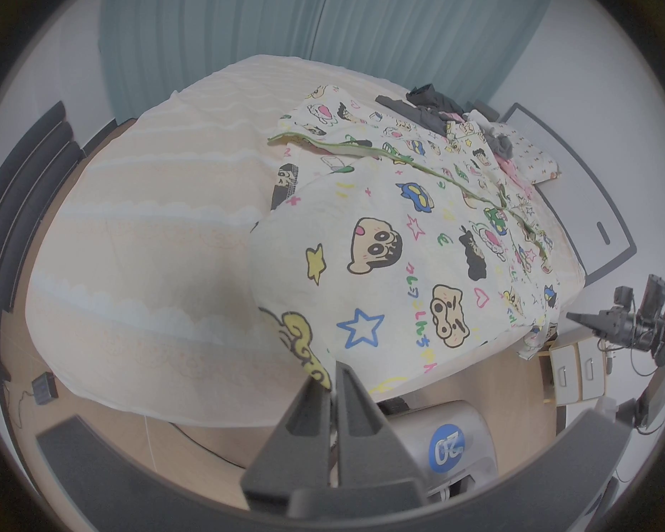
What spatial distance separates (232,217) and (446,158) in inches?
15.82

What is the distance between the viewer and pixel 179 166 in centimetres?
13.1

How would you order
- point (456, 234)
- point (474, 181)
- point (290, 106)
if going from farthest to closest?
point (474, 181) > point (290, 106) > point (456, 234)

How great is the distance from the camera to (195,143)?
0.152m

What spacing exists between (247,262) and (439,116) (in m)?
0.722

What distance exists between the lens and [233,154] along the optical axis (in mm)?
154

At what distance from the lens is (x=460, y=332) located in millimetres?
125

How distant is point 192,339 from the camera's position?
0.266ft

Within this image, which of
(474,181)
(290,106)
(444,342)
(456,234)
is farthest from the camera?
(474,181)

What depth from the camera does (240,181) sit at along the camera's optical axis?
0.458 feet

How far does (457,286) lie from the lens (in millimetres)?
141

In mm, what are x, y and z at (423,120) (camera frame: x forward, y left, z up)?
(386, -243, 389)

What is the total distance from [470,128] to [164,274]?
68.5 centimetres

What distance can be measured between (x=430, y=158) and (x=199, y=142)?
343 mm

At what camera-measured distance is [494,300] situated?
0.497 feet

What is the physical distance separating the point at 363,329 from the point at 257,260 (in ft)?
0.241

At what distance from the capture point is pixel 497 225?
0.748 ft

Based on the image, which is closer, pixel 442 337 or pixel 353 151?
pixel 442 337

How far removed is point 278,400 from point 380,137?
0.341 m

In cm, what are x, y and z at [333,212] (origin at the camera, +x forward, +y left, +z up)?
(12.6, -0.1, 3.7)

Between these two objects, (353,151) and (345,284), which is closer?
(345,284)

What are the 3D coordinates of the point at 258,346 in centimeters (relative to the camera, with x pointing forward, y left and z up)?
(9.0, 3.9, -4.3)

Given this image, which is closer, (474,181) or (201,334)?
(201,334)
